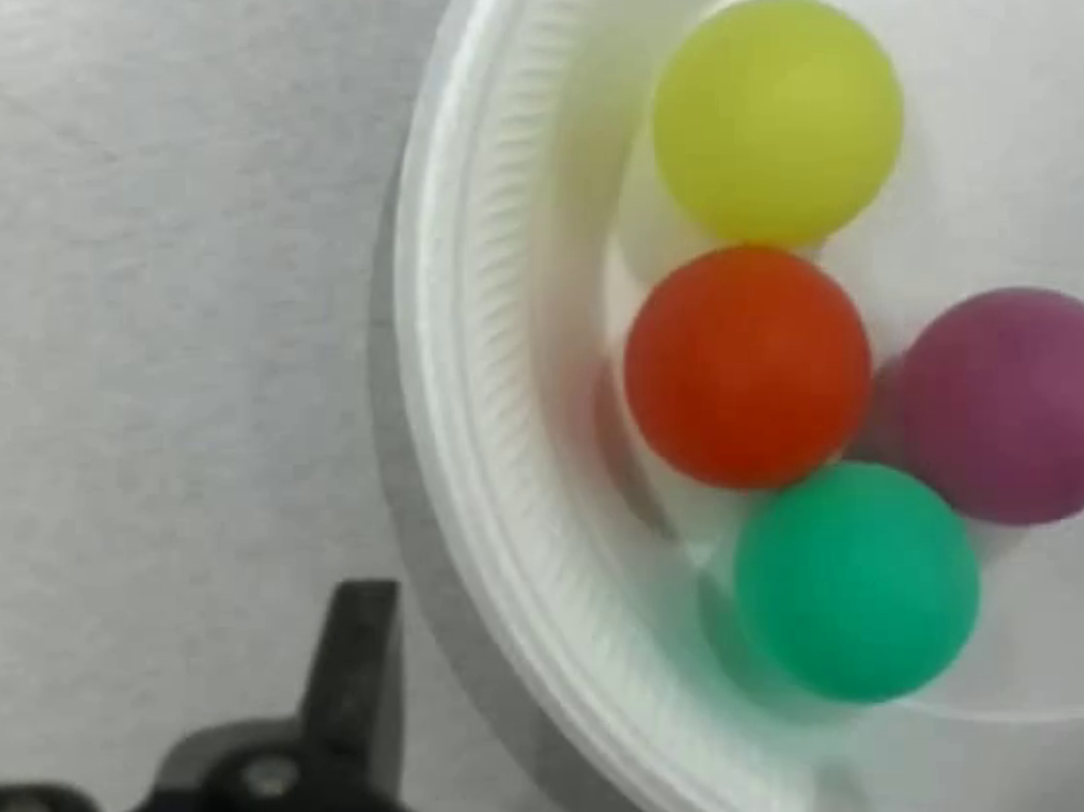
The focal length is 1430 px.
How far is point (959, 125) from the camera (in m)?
0.249
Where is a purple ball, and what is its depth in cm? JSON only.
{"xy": [1022, 389], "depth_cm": 21.7}
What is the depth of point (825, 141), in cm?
22.5
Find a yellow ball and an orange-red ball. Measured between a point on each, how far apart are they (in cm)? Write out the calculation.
Yellow ball: at (780, 106), depth: about 22.5 cm
Orange-red ball: at (745, 365), depth: about 21.4 cm
Offset across the image: about 4.2 cm
Depth offset = 22.5 - 21.4 = 1.1 cm
Distance = sqrt(offset across the image^2 + depth offset^2) = sqrt(4.2^2 + 1.1^2) = 4.3 cm
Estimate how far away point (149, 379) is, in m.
0.248
